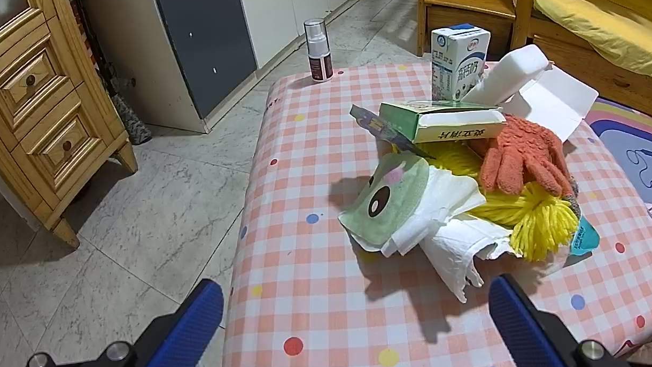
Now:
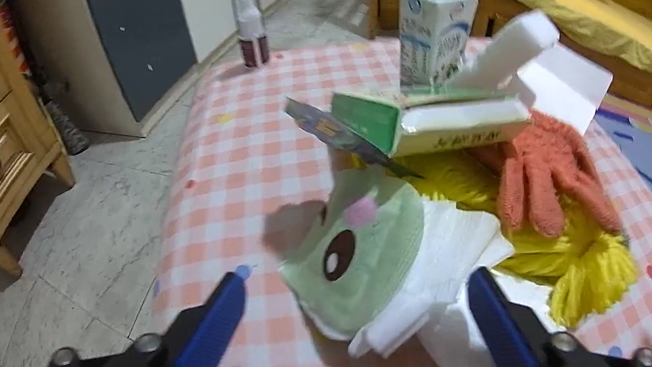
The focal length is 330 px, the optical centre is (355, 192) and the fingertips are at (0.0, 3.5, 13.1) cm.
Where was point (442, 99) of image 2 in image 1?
[450, 112]
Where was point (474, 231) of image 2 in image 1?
[459, 186]
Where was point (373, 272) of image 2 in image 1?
[398, 208]
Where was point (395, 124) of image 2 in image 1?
[416, 123]
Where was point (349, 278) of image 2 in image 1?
[384, 213]
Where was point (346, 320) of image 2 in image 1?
[380, 238]
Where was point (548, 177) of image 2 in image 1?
[518, 161]
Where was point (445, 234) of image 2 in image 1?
[442, 187]
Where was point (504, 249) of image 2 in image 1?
[479, 199]
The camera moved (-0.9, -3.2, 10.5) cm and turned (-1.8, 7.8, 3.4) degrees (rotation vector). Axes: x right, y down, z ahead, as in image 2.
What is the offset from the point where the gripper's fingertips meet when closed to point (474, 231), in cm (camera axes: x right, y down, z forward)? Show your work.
In image 1: (459, 186)
Lens distortion: small
With the camera's turn undone = (459, 186) rotated by (1.8, -7.8, -3.4) degrees = (411, 171)
Shift in x = 411 - 474 = -63 px
Pixels from centre = 411 - 355 = 56 px
Depth = (focal length * move right - pixels from centre * move ahead) / shift = (330 * (-0.9) - 56 * 10.5) / (-63) = (-297 - 588) / (-63) = -885 / (-63) = 14.0 cm
Right of the camera ~ 5.3 cm
Down from the camera ~ 1.7 cm
From the fingertips = (right, down, depth) - fingertips = (5.3, 1.7, 14.0) - (0.0, 3.5, 13.1) = (5.3, -1.8, 0.9) cm
Between the fingers? no
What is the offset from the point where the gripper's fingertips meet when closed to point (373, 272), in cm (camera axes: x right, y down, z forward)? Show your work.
In image 1: (398, 208)
Lens distortion: small
With the camera's turn undone = (398, 208) rotated by (1.8, -7.8, -3.4) degrees = (353, 196)
Shift in y = 196 - 272 = -76 px
Pixels from centre = 196 - 192 = 4 px
Depth = (focal length * move down - pixels from centre * move ahead) / shift = (330 * (-3.2) - 4 * 10.5) / (-76) = (-1056 - 42) / (-76) = -1098 / (-76) = 14.4 cm
Right of the camera = (x - centre x) * depth / focal length = (373 - 355) * 14.4 / 330 = 0.8 cm
Down from the camera = (y - centre y) * depth / focal length = (272 - 192) * 14.4 / 330 = 3.5 cm
From the fingertips = (right, down, depth) - fingertips = (0.8, 3.5, 14.4) - (0.0, 3.5, 13.1) = (0.8, 0.0, 1.3) cm
Between the fingers? maybe
